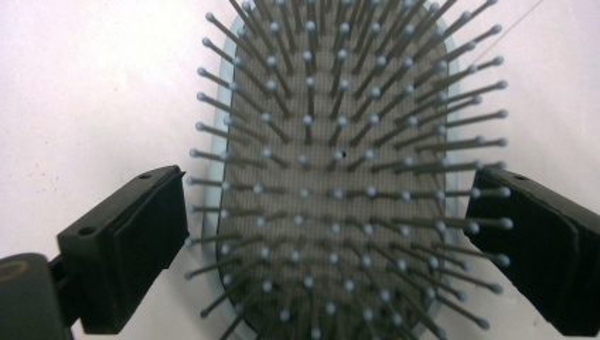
Input: Which lies at a shorter distance from the camera: the point at 254,223 or the point at 187,23?
Output: point at 254,223
Input: Along the viewing direction, how far away is the point at 520,150? Use centimeters.
Output: 10.6
Input: Give me the range from the camera to the point at 522,157. Use centimeters.
Output: 10.6
Input: Give the depth of the point at 109,156 relative to the camera. Use centimeters.
Output: 10.4
Input: Distance of the point at 187,23 relative to the point at 194,143? Use centimeters.
Output: 4.3
Input: Camera distance of the point at 194,143? Use centimeters.
Output: 10.5
